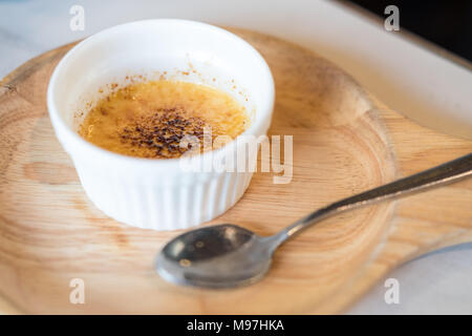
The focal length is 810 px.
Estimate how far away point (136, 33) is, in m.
0.335
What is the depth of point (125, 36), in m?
0.333
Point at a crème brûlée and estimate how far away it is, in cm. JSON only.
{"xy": [161, 118], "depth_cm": 34.2}
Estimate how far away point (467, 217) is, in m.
0.295
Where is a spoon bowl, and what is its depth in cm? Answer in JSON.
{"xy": [216, 257], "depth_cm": 28.5}
